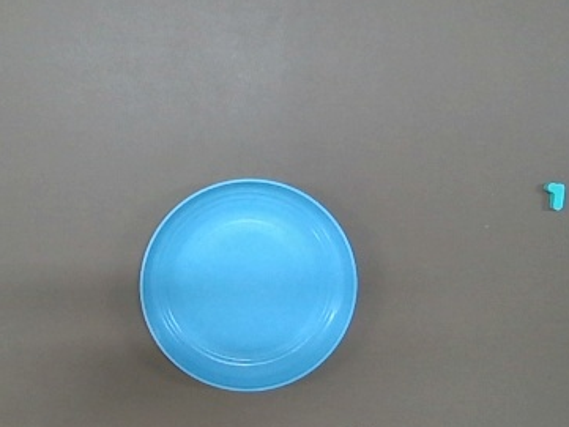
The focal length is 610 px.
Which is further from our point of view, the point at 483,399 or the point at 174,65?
the point at 483,399

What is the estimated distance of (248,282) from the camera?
57.3 centimetres

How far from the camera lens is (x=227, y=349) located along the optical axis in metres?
0.574

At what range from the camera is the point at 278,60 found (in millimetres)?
564

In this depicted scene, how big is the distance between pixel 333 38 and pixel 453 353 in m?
0.323

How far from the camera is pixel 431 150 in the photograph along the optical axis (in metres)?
0.593

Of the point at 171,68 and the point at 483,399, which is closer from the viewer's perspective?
the point at 171,68

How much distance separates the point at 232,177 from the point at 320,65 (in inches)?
5.15

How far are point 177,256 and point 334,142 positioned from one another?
0.180 m

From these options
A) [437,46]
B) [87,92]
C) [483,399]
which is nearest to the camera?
[87,92]

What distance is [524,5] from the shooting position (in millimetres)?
591

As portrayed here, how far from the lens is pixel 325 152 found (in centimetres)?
57.9

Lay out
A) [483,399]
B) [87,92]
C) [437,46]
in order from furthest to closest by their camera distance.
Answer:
[483,399], [437,46], [87,92]

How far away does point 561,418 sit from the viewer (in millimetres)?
640

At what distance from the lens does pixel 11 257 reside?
54.7cm

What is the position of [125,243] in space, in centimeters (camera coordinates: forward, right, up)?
(56.1, -15.0, -2.8)

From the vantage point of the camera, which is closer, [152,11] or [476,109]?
[152,11]

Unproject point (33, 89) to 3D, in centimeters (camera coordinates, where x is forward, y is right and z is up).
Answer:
(53.5, -22.9, 11.4)

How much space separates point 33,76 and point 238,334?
1.003 ft

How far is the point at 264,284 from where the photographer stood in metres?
0.575

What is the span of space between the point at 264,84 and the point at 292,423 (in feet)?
1.073

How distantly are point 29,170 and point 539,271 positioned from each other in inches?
19.49

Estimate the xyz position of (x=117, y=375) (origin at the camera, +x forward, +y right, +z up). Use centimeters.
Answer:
(57.3, -16.1, -15.7)
